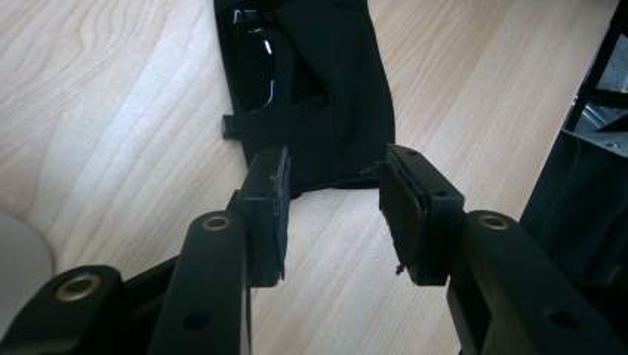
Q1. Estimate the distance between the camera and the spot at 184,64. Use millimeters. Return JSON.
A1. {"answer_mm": 184}

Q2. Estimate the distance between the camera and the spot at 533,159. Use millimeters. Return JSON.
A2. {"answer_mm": 229}

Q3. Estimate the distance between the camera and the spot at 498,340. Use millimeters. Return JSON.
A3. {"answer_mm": 57}

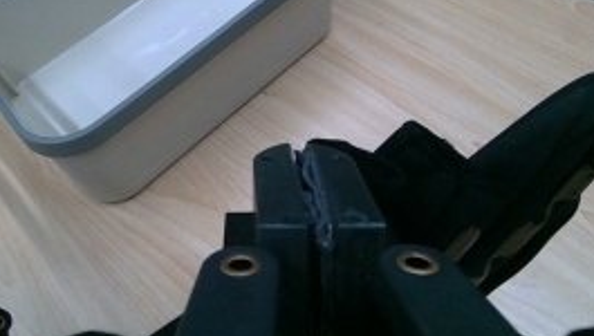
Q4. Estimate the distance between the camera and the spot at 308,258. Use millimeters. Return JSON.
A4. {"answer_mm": 80}

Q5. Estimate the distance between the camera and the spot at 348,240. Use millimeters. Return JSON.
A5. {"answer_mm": 77}

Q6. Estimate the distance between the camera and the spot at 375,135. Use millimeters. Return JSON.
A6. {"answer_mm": 356}

